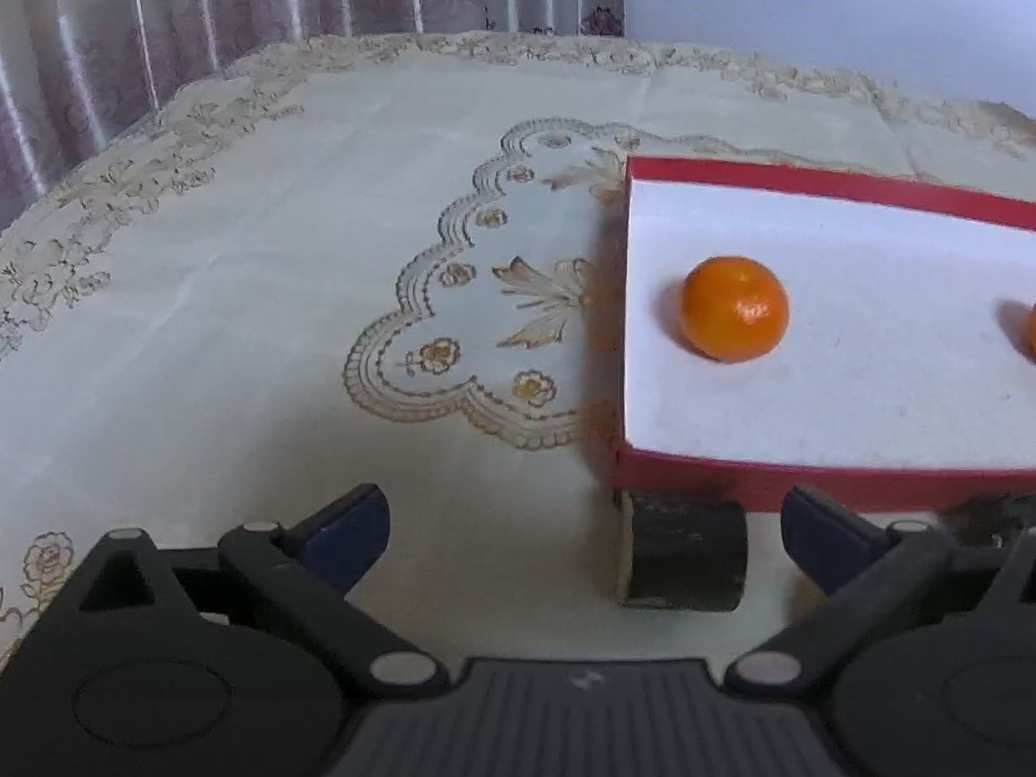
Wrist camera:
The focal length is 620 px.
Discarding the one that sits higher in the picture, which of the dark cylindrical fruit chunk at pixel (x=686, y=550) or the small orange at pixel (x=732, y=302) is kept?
the dark cylindrical fruit chunk
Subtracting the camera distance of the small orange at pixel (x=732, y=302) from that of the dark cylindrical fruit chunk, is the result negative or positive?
negative
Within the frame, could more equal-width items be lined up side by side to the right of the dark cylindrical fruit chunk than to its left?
no
